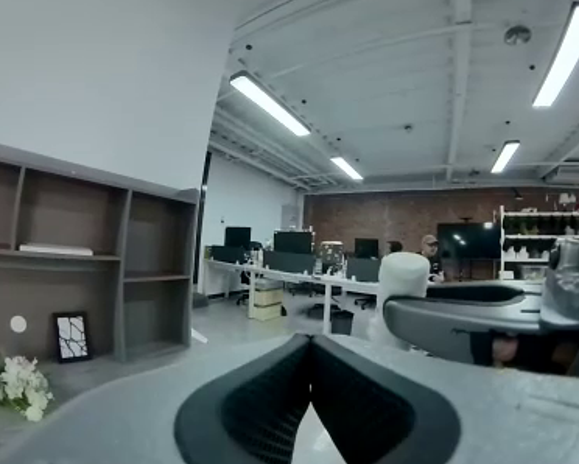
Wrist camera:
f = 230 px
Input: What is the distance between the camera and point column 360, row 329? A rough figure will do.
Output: about 313 cm
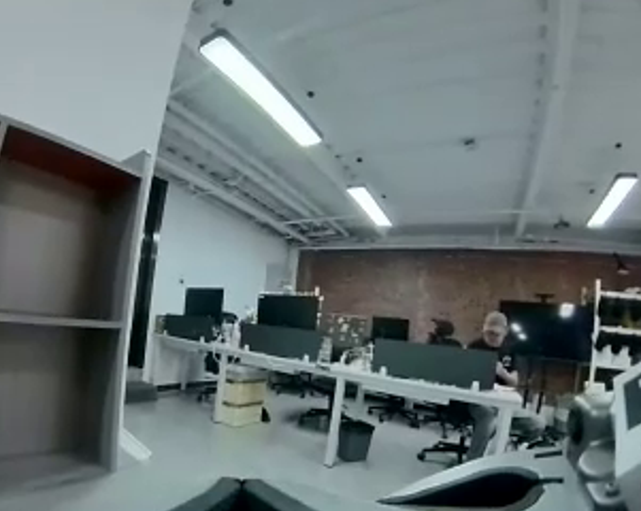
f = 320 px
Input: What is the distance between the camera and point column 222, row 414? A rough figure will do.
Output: about 283 cm
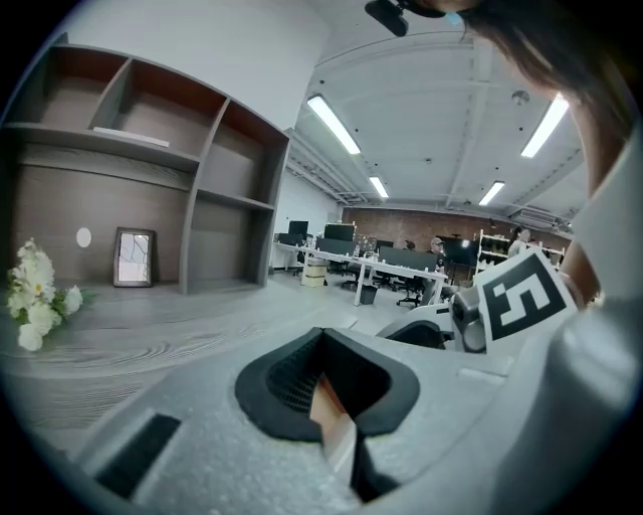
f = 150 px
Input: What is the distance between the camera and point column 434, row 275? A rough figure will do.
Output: about 173 cm
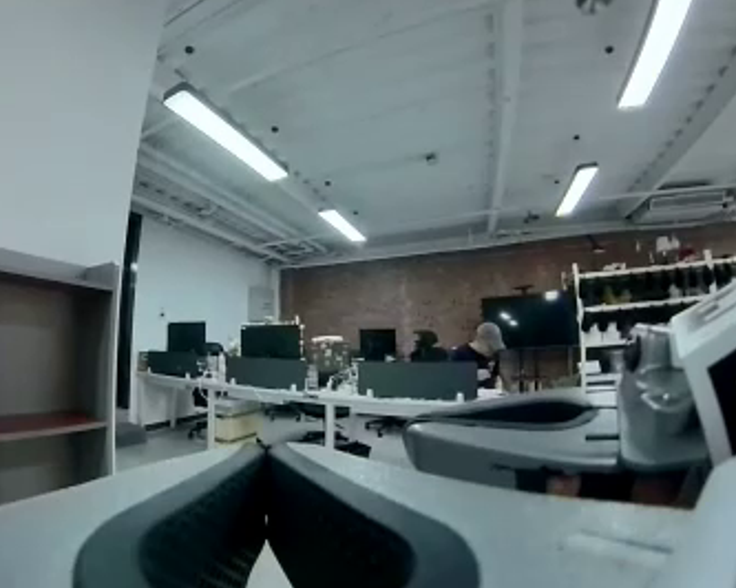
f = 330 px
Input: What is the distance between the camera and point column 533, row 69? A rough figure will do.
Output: about 216 cm
